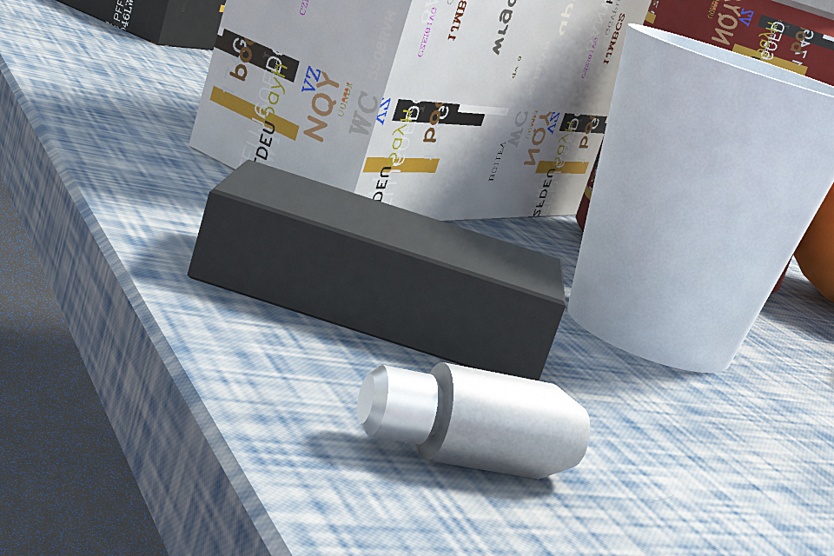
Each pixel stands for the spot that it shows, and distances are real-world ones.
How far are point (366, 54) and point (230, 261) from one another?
0.10 m

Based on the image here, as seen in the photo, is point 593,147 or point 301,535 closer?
point 301,535

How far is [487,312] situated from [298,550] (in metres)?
0.11

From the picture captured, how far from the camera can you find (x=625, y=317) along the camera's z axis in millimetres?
360

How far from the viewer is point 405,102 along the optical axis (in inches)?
15.47

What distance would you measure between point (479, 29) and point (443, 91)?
0.02 metres

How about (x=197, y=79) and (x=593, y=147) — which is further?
(x=197, y=79)

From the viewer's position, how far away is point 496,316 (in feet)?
1.00

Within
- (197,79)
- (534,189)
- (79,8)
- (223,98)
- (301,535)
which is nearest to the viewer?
(301,535)

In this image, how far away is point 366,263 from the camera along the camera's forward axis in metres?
0.30

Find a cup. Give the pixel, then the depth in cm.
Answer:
[698, 197], 34.2 cm

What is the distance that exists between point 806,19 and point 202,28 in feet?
0.97

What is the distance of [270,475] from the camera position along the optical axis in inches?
8.95

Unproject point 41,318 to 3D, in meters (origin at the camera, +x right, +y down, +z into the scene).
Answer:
(-0.534, 0.057, 1.864)

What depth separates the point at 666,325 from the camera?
1.168 feet

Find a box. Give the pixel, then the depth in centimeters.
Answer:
(380, 270), 30.5 centimeters

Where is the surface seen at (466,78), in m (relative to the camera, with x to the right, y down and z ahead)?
(0.016, -0.063, 0.414)

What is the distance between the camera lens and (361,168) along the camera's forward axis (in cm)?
38.9

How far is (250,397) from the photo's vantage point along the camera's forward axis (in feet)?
0.84
